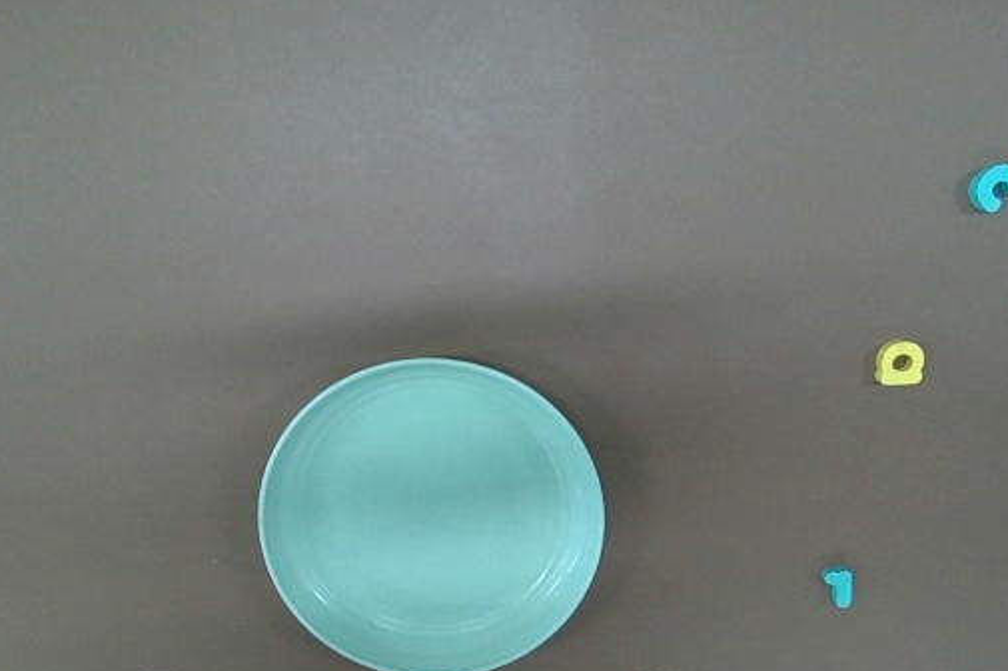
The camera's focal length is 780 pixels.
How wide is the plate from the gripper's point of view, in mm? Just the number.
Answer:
197
